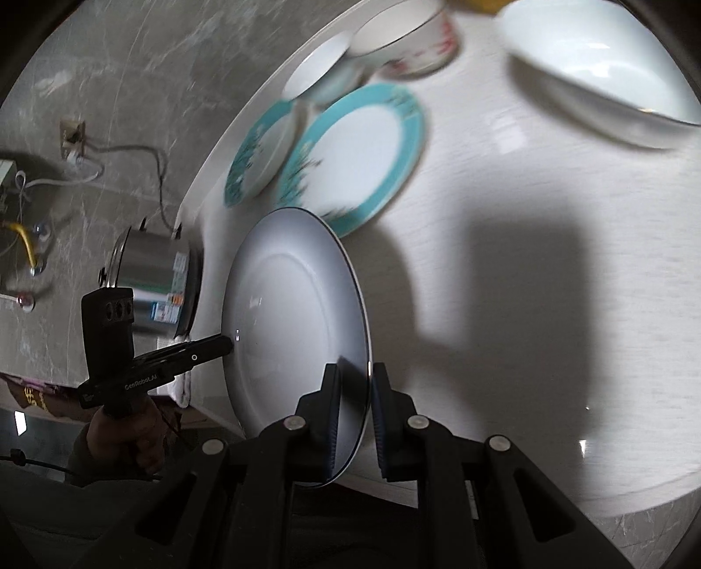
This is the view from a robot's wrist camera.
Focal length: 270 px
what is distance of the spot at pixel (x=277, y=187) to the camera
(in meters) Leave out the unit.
0.358
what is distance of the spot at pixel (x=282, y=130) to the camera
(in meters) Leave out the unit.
0.386
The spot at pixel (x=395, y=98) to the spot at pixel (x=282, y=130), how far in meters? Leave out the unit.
0.260
